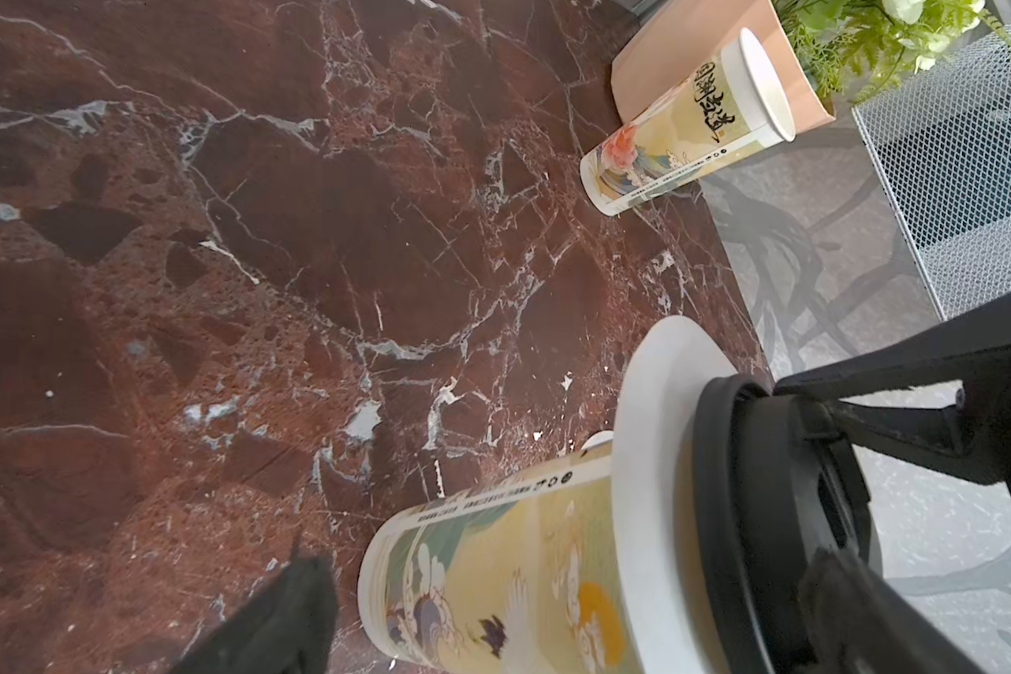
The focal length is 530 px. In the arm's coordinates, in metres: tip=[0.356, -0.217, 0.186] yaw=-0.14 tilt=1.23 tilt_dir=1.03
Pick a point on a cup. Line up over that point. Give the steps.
Cup: pixel (724, 117)
Spot straight below the gripper: (218, 621)
Gap right in the picture ~ 0.202 m
Gap up in the picture ~ 0.310 m
Picture right, in the arm's axes = (cos(yaw), sin(yaw)) = (cos(-0.14), sin(-0.14)) = (0.990, -0.140)
Picture up, in the arm's axes = (-sin(yaw), cos(yaw)) = (0.140, 0.990)
Move = gap right * picture right + gap up * picture up = 0.202 * (0.990, -0.140) + 0.310 * (0.140, 0.990) = (0.243, 0.279) m
Target = tip + move = (0.356, -0.217) + (0.243, 0.279) = (0.599, 0.062) m
Distance to move = sqrt(0.243**2 + 0.279**2) = 0.370 m
Lined up before the move (within 0.02 m)? 0.370 >= 0.02, so no
